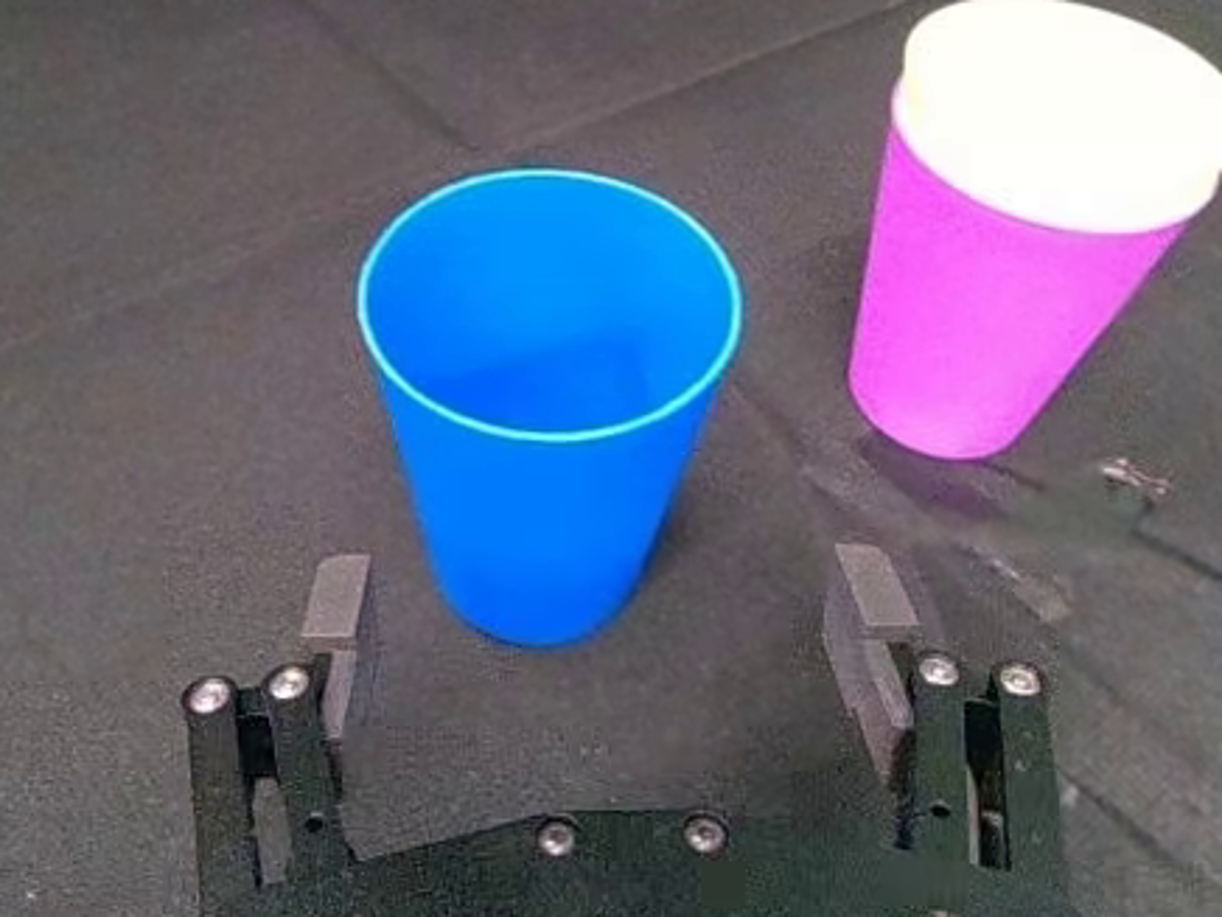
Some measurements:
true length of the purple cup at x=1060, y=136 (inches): 4
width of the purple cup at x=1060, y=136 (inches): 2
